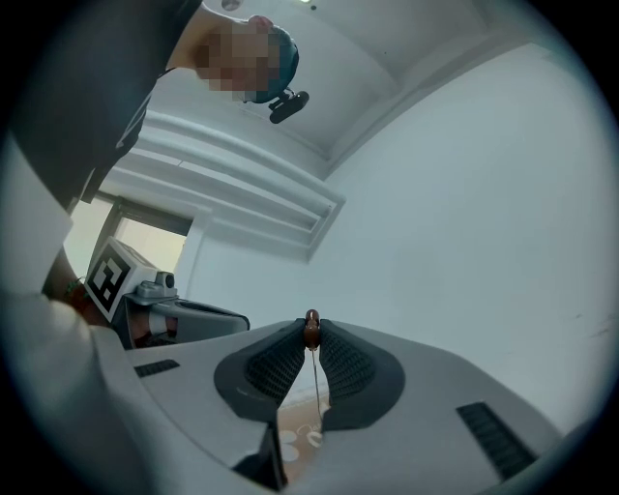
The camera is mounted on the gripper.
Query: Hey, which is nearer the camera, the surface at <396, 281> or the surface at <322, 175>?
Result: The surface at <396, 281>.
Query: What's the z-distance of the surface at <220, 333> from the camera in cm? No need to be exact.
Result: Around 13 cm.
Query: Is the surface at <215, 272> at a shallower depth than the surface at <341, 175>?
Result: Yes.
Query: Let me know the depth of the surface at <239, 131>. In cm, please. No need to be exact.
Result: Around 133 cm.
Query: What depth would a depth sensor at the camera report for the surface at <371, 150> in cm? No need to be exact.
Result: Around 101 cm.
